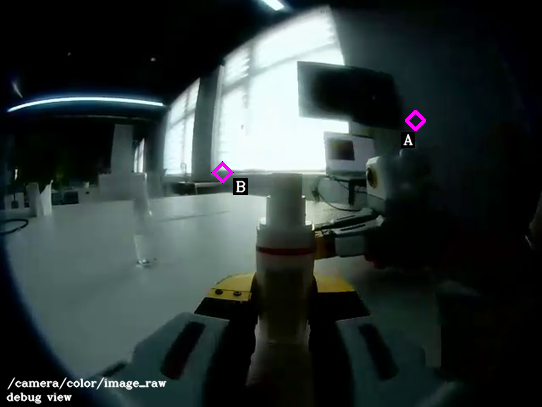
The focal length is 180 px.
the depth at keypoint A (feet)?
Roughly 2.5 feet

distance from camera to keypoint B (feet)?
Roughly 7.2 feet

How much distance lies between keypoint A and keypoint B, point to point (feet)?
Roughly 6.9 feet

